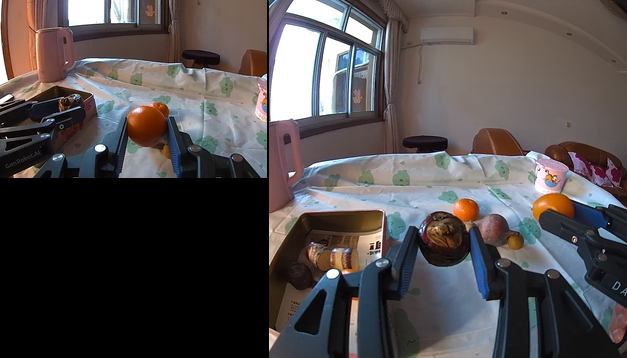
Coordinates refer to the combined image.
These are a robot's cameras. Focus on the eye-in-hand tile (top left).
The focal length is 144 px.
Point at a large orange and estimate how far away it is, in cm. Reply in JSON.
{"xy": [145, 125], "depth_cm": 10.4}
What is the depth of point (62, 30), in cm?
45.2
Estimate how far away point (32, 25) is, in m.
0.777
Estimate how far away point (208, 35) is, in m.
2.224
